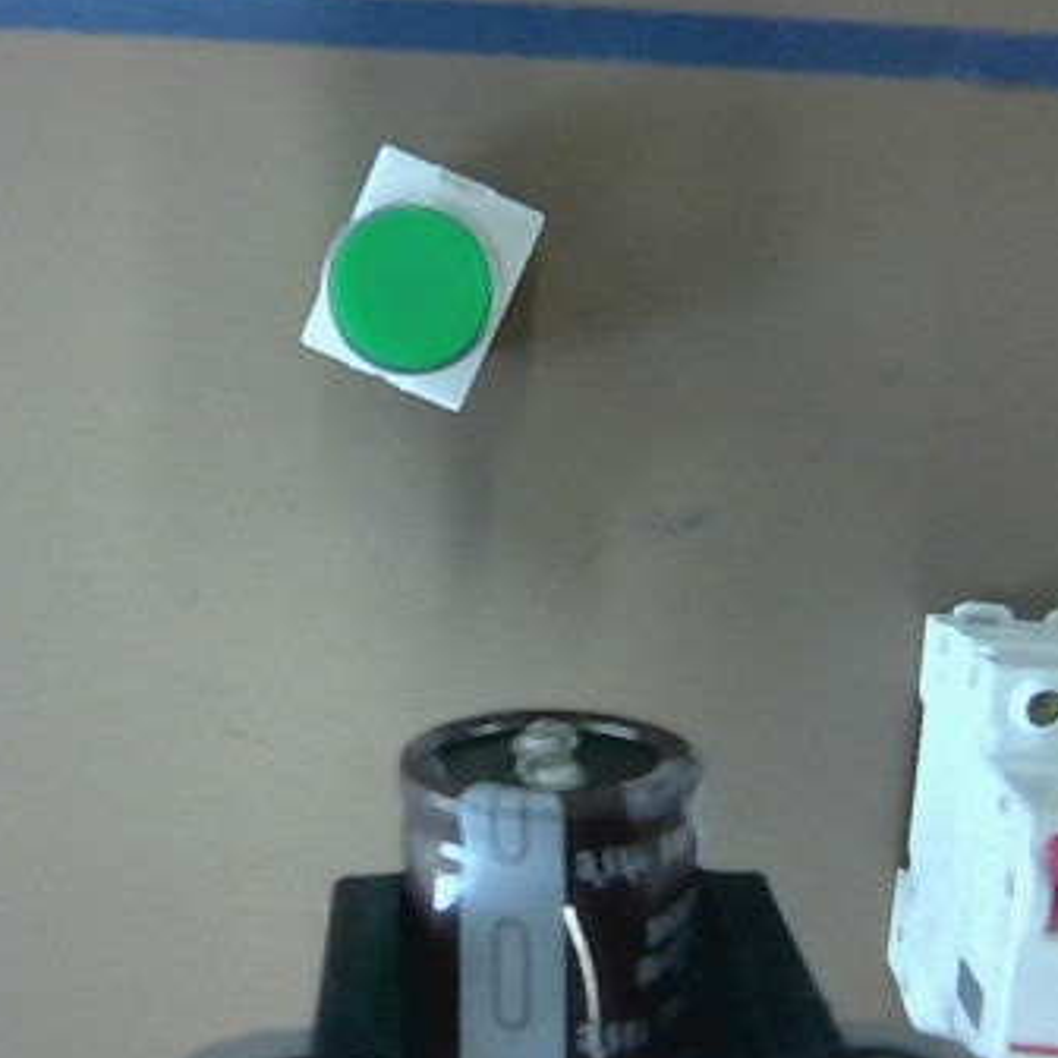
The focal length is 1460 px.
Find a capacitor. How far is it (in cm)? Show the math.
Pixel: (546, 817)
Endpoints: (423, 952), (691, 952)
Apparent size = 691 − 423 = 268 px
Real size ≈ 2.5 cm
Depth = focal length × real size / apparent size = 1460 × 2.5 / 268 = 13.6 cm
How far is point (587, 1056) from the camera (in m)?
0.13
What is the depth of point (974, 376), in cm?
27.7
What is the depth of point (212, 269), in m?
0.28
